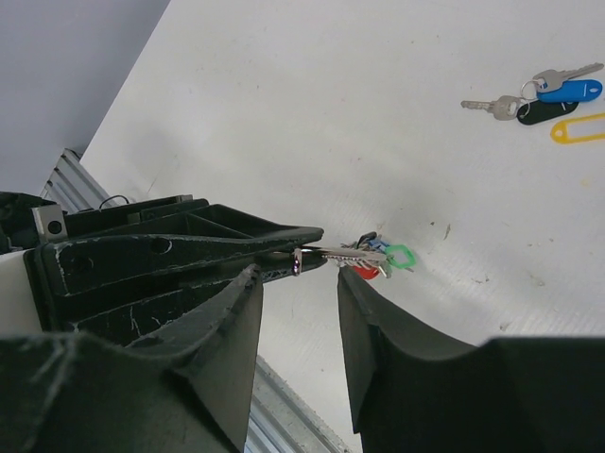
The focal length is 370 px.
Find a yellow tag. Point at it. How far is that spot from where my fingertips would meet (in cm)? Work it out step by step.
Where the fingertips would meet: at (300, 272), depth ≈ 14.9 cm
Yellow tag: at (587, 127), depth ≈ 32.0 cm
Forward = object depth - fingertip depth = 32.0 - 14.9 = 17.1 cm
Right of the fingertips ≈ 25.1 cm
Down from the fingertips ≈ -10.7 cm
Straight-line distance = √(forward² + right² + down²) = √(17.1² + 25.1² + (-10.7)²) = 32.2 cm
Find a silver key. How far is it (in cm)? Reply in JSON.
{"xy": [505, 109], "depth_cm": 35.3}
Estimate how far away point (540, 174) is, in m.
0.331
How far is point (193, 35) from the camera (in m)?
0.591
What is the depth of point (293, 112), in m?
0.470
